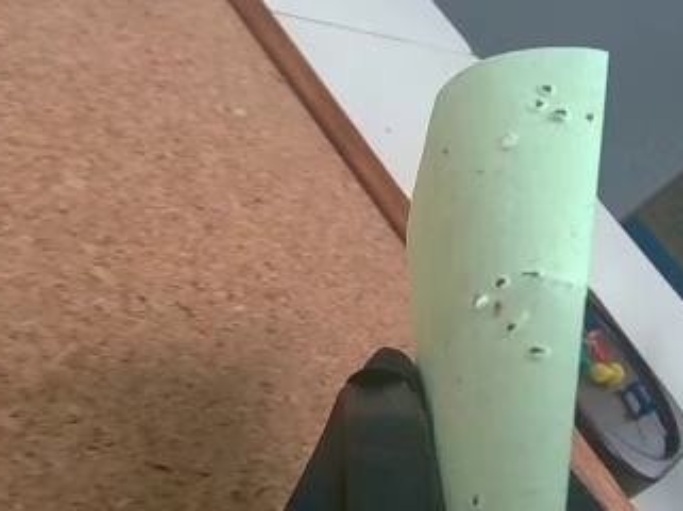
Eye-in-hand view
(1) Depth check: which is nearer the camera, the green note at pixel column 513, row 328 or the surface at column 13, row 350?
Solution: the green note at pixel column 513, row 328
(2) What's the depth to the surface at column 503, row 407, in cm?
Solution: about 6.8 centimeters
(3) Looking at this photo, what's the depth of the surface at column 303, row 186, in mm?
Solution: about 232 millimeters
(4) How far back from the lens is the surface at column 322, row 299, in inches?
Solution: about 7.9 inches
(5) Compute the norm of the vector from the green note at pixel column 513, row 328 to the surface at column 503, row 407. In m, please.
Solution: about 0.007 meters
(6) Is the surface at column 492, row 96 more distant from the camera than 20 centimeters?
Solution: no
